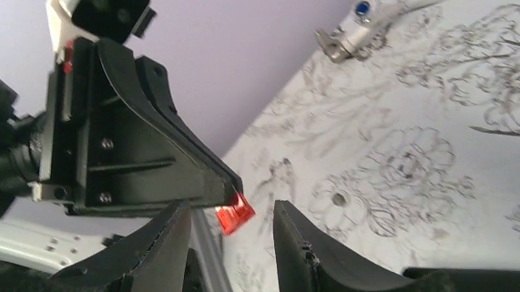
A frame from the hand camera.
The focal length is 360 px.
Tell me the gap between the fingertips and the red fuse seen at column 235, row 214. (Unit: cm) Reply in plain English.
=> About 1.8 cm straight-line.
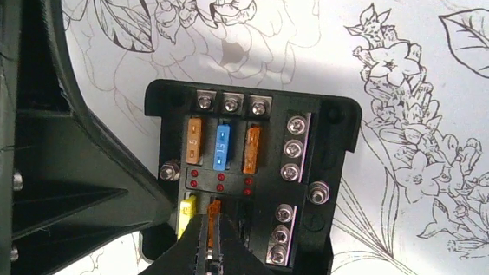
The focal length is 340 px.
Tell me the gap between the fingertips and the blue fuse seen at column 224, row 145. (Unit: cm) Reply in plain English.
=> About 3.5 cm straight-line.
